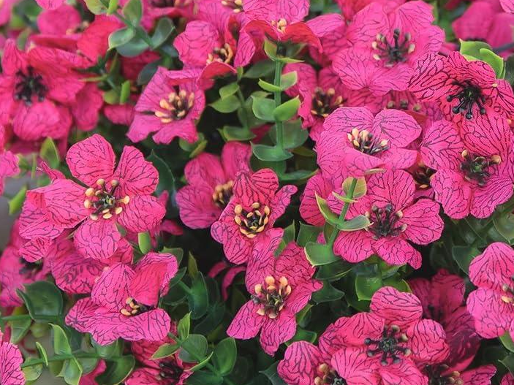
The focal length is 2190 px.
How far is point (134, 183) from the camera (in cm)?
70.3
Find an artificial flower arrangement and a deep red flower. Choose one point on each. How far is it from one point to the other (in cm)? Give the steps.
Artificial flower arrangement: pixel (458, 177), depth ~ 69.2 cm
Deep red flower: pixel (104, 196), depth ~ 70.3 cm
Gap in the image plane ~ 11.4 cm
Depth gap = 70.3 - 69.2 = 1.1 cm
Distance = sqrt(gap in the image plane**2 + depth gap**2) = sqrt(11.4**2 + 1.1**2) = 11.5 cm
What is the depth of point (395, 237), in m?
0.687
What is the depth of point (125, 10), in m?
0.745
